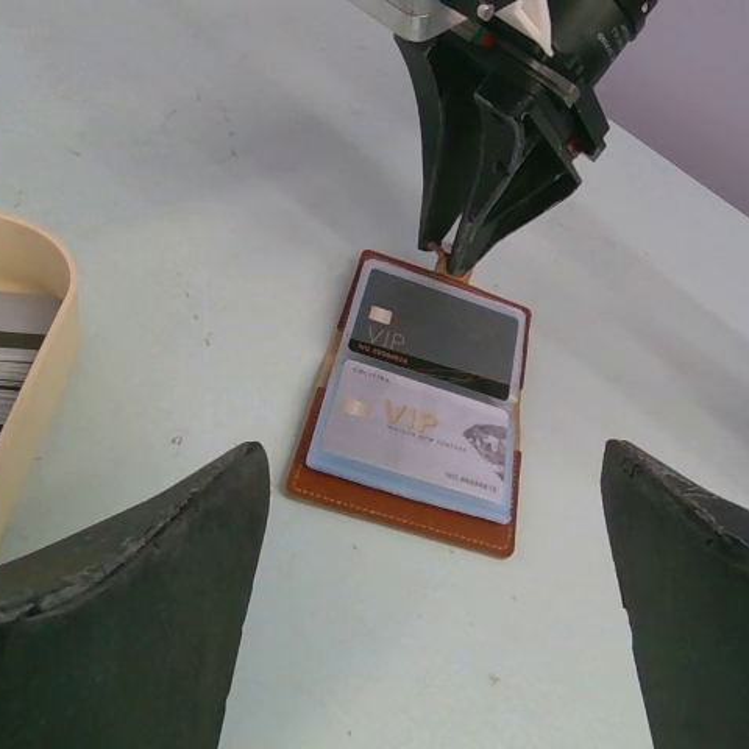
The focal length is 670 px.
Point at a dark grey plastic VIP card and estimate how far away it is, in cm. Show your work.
Pixel: (431, 331)
Opposite edges: (358, 305), (514, 362)
Size in pixels = sqrt((514 - 358)^2 + (362 - 305)^2) = 166 px
Physical size ≈ 8.7 cm
Distance = focal length * physical size / size in pixels = 670 * 8.7 / 166 = 35.1 cm
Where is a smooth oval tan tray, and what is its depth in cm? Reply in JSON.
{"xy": [66, 311], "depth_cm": 25.6}
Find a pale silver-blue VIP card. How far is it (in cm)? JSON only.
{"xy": [415, 437], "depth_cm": 31.0}
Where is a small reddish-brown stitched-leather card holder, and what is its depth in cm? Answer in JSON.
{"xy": [394, 514], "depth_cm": 28.8}
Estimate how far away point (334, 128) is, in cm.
47.2
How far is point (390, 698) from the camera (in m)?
0.245
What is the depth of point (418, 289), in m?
0.368
